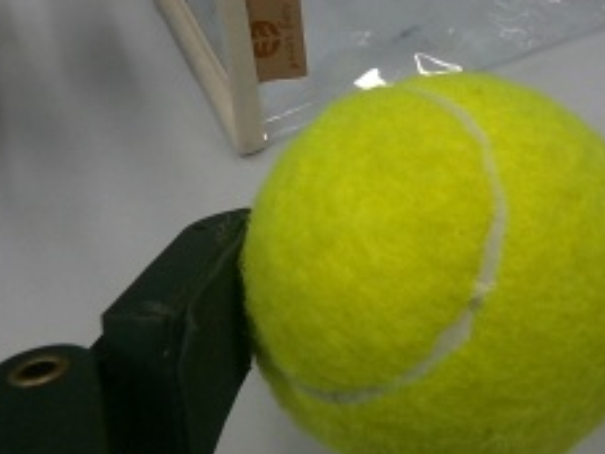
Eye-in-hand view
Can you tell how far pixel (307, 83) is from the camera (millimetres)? 239
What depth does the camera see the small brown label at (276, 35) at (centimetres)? 19.2
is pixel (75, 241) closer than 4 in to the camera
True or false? false
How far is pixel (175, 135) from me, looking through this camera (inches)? 9.1
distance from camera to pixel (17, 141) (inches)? 9.4
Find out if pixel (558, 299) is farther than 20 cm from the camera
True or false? false
